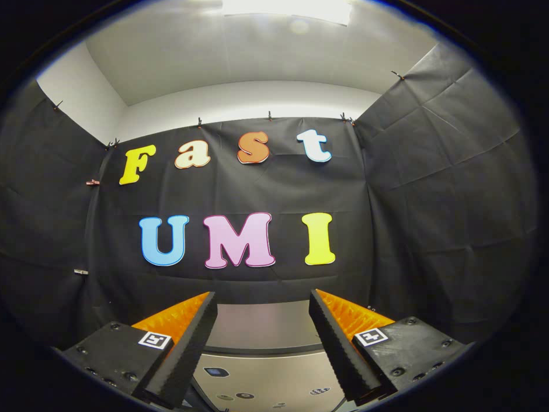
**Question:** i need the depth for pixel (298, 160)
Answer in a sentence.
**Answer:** Pixel (298, 160) sits about 1101 millimetres away.

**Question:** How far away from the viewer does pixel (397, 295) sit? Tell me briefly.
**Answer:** 706 millimetres or so.

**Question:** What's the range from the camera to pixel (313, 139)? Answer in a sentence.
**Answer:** It's about 1168 millimetres away.

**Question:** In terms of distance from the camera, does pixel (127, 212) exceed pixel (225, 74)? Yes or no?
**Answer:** No

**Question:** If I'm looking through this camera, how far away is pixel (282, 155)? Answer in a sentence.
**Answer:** The depth is 1108 millimetres.

